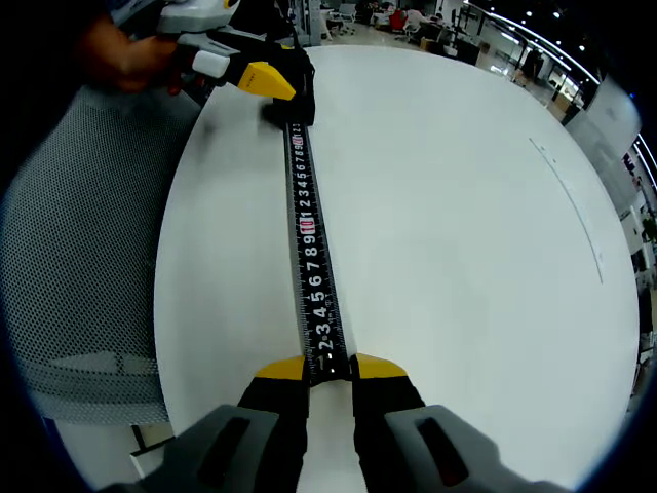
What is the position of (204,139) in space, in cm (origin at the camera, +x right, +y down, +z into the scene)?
(-16.4, -14.8, 21.8)

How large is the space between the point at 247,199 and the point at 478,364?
0.752 feet

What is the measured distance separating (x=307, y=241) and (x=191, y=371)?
132mm

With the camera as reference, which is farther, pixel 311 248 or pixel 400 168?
pixel 400 168

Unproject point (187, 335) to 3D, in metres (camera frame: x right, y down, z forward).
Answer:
(-0.110, 0.062, 0.130)

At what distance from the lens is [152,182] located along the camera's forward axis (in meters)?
0.187

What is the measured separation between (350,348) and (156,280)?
6.80 inches

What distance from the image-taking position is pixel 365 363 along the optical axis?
94 mm

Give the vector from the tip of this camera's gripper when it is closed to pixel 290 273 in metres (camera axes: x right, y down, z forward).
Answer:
(-0.033, -0.048, 0.023)

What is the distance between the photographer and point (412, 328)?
0.434ft

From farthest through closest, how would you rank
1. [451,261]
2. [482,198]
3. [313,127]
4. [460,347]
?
[313,127] > [482,198] > [451,261] > [460,347]

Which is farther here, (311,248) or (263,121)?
(263,121)

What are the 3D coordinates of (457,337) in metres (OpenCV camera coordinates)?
(0.090, 0.060, 0.128)

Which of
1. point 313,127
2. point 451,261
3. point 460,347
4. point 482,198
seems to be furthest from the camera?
point 313,127

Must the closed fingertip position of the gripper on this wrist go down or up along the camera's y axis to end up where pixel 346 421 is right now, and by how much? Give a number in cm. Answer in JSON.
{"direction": "down", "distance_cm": 4.6}

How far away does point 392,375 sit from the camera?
82 mm

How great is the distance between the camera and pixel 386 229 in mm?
160

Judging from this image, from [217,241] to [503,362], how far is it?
9.98 inches

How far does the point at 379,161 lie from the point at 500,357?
203 millimetres

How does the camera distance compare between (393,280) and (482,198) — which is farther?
(482,198)

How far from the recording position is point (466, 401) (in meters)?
0.108

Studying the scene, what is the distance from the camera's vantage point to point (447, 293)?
0.460 ft

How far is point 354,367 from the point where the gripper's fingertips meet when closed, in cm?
2.9

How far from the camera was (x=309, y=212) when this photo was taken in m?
0.152

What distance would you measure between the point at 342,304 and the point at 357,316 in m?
0.013

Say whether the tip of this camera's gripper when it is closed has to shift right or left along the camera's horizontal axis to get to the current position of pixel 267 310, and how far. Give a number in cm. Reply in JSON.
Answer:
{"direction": "left", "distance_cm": 4.7}

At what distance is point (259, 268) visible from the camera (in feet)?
0.491
